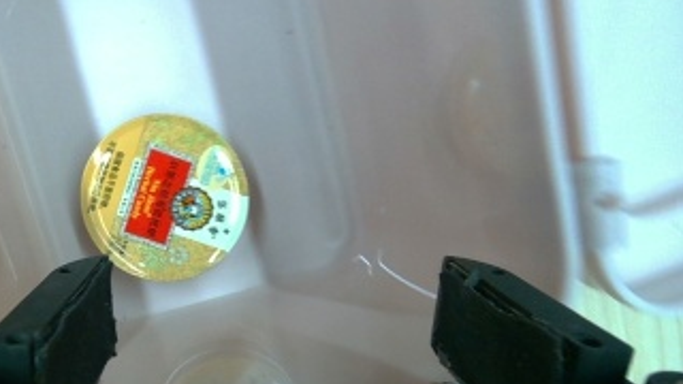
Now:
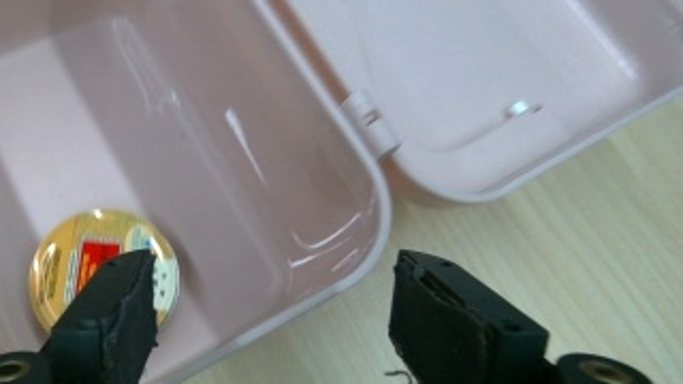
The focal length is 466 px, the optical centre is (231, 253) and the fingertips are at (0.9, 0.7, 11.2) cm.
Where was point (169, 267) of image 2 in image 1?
[241, 204]
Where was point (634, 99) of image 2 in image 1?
out of view
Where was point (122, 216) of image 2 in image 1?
[200, 130]
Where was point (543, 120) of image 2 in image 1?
out of view
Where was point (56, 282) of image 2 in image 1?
[112, 190]
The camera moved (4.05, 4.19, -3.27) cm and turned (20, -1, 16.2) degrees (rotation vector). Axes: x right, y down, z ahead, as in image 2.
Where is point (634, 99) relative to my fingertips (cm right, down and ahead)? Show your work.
In image 1: out of view, so can't triangulate
Depth by eye ≈ 18.7 cm
Right of the camera ≈ 16.4 cm
Down from the camera ≈ -6.3 cm
From the fingertips = (right, down, depth) - fingertips = (16.4, -6.3, 18.7) - (0.9, 0.7, 11.2) = (15.5, -7.0, 7.5) cm
Between the fingers? no
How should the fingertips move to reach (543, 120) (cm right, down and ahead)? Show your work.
In image 1: out of view, so can't triangulate
Depth by eye ≈ 17.5 cm
Right of the camera = (x - centre x) × depth / focal length = (543 - 231) × 17.5 / 466 = 11.7 cm
Down from the camera = (y - centre y) × depth / focal length = (120 - 253) × 17.5 / 466 = -5.0 cm
From the fingertips = (right, down, depth) - fingertips = (11.7, -5.0, 17.5) - (0.9, 0.7, 11.2) = (10.8, -5.7, 6.3) cm
Between the fingers? no
